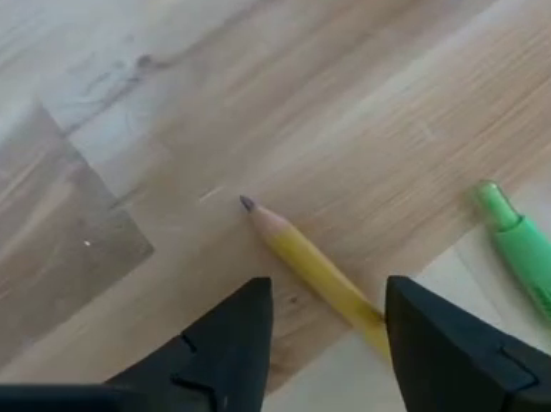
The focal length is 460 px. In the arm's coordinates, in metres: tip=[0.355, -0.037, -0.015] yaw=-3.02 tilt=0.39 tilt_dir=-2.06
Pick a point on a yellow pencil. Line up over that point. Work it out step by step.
Yellow pencil: at (307, 267)
Where the gripper would land: (331, 300)
Error right in the picture ≈ -0.008 m
Error up in the picture ≈ 0.009 m
Picture right, in the arm's axes = (cos(yaw), sin(yaw)) = (cos(-3.02), sin(-3.02)) = (-0.993, -0.121)
Picture up, in the arm's axes = (-sin(yaw), cos(yaw)) = (0.121, -0.993)
Move = error right * picture right + error up * picture up = -0.008 * (-0.993, -0.121) + 0.009 * (0.121, -0.993) = (0.009, -0.008) m
Target = tip + move = (0.355, -0.037) + (0.009, -0.008) = (0.364, -0.045) m
Distance to move = sqrt(0.009^2 + (-0.008)^2) = 0.012 m
Lined up to begin with (within 0.02 m)? 0.012 < 0.02, so yes
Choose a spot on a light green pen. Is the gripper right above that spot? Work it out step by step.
Light green pen: at (550, 294)
Where the gripper would land: (331, 300)
Error right in the picture ≈ 0.050 m
Error up in the picture ≈ 0.001 m
Picture right, in the arm's axes = (cos(yaw), sin(yaw)) = (cos(-3.02), sin(-3.02)) = (-0.993, -0.121)
Picture up, in the arm's axes = (-sin(yaw), cos(yaw)) = (0.121, -0.993)
Move = error right * picture right + error up * picture up = 0.050 * (-0.993, -0.121) + 0.001 * (0.121, -0.993) = (-0.050, -0.007) m
Target = tip + move = (0.355, -0.037) + (-0.050, -0.007) = (0.305, -0.044) m
Distance to move = sqrt((-0.050)^2 + (-0.007)^2) = 0.050 m
Lined up (within 0.02 m)? 0.050 >= 0.02, so no
